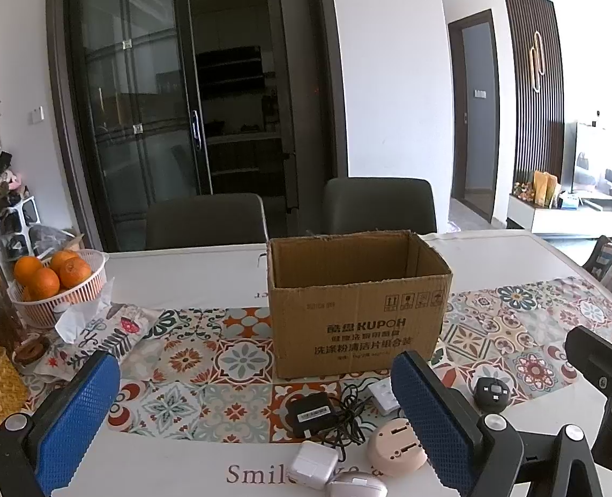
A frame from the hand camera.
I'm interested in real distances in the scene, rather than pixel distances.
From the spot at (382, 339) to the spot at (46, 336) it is 60.1 cm.
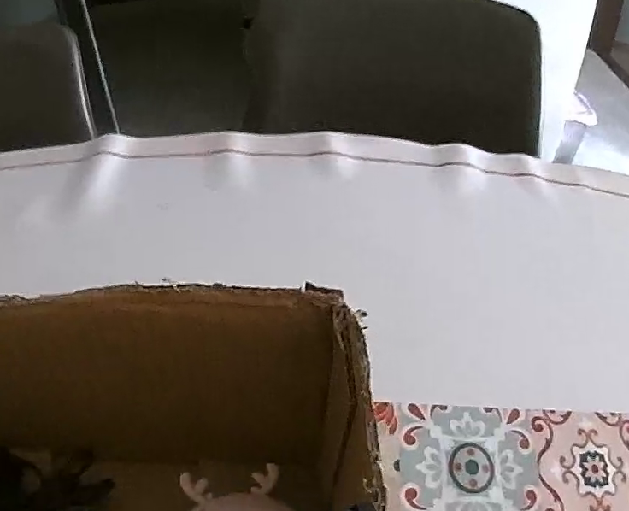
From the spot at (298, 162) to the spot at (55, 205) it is 23.1 cm.
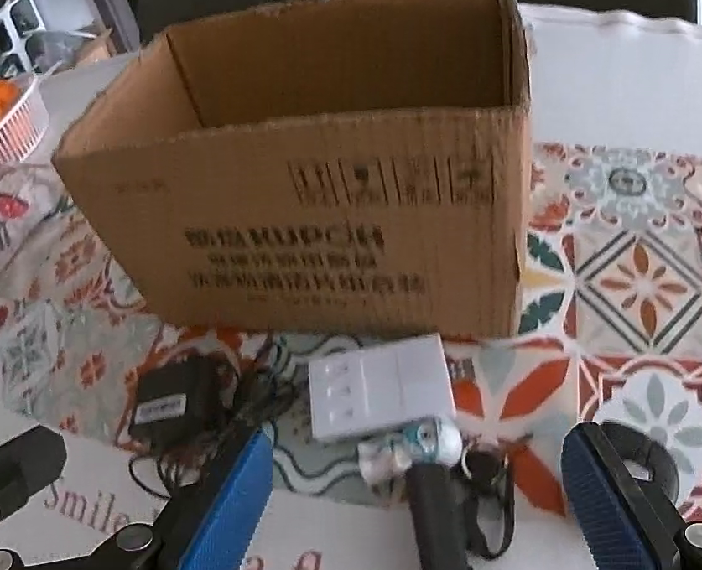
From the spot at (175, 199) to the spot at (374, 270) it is 10.2 cm.
